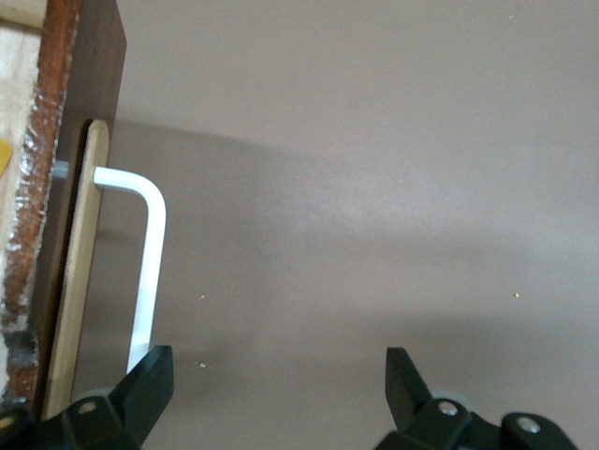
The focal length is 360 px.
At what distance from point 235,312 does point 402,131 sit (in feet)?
0.755

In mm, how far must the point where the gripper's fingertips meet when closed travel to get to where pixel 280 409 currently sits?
168

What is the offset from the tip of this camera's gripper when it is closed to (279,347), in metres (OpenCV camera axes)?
(-0.009, 0.039, 0.145)

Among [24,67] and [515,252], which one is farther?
[515,252]

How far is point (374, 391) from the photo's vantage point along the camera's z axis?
327 mm

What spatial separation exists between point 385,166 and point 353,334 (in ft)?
0.519

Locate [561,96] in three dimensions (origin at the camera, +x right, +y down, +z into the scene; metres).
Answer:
(0.289, -0.148, 0.402)

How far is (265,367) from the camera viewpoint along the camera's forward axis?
1.003 feet

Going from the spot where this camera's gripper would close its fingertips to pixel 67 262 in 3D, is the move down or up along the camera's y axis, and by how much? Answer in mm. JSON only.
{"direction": "up", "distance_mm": 50}

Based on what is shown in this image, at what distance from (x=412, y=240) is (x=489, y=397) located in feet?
0.572

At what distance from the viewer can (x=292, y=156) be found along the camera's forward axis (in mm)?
324

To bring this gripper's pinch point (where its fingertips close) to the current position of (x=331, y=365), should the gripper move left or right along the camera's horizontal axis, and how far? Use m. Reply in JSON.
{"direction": "right", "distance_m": 0.036}

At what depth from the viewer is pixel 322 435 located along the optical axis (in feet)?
1.027

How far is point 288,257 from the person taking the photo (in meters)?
0.317

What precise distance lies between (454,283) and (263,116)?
0.241m

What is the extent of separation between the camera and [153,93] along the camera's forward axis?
29.9cm

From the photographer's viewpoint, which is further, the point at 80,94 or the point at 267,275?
the point at 267,275

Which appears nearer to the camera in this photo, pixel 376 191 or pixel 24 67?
pixel 24 67

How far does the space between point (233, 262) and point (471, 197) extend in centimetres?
24.4

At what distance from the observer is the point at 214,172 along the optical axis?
30.7 cm

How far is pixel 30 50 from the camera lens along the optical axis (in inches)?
6.84

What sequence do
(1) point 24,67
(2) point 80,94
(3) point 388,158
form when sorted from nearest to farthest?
(2) point 80,94 → (1) point 24,67 → (3) point 388,158

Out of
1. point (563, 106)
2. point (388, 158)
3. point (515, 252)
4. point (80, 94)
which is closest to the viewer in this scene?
point (80, 94)

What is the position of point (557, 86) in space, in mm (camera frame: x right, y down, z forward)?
(285, -159, 401)

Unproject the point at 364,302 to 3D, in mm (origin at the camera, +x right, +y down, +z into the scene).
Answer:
(57, 67, 331)

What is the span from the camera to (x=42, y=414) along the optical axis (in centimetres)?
12.4

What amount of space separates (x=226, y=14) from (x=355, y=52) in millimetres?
122
